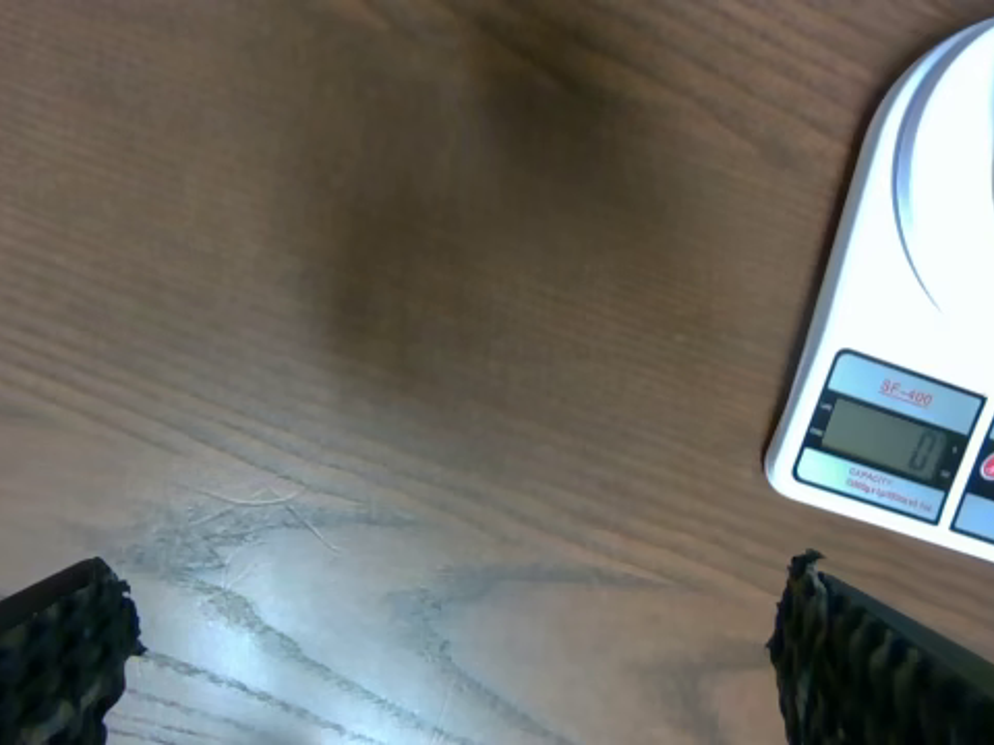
- How far laterally do the gripper fingers have to travel to be aligned with the scale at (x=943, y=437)? Say it as you would aloud.
- Right by one hundred ninety-three millimetres.
